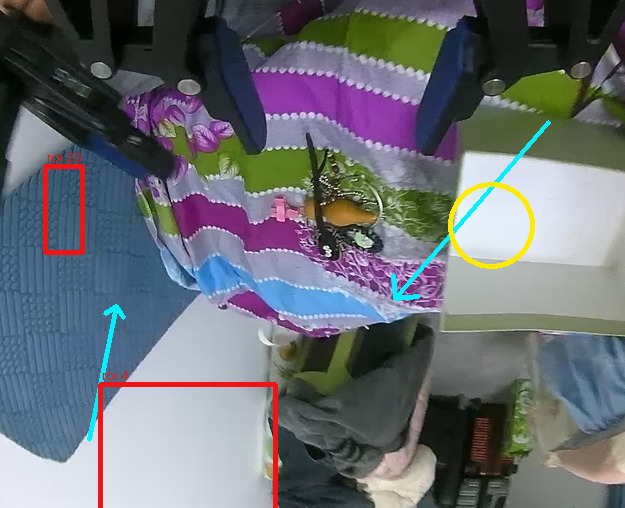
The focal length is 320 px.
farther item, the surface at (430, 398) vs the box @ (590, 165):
surface at (430, 398)
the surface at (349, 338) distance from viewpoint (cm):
84.8
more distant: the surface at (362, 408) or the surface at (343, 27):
surface at (362, 408)
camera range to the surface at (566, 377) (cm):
44.5
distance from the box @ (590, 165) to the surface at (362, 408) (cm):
73.4
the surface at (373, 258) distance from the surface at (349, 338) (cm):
51.0
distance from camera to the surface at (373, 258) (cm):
39.3
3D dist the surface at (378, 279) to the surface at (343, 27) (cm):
30.3
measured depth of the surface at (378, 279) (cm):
41.1
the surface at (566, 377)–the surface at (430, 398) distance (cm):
121.4
